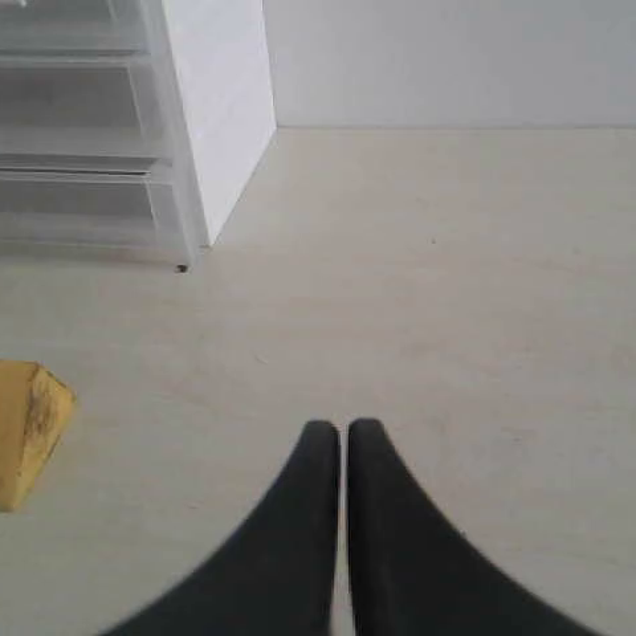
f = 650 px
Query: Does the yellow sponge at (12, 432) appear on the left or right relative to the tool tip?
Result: left
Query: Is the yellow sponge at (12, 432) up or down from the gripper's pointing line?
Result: down
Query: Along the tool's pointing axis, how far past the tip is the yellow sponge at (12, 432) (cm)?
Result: 17.5
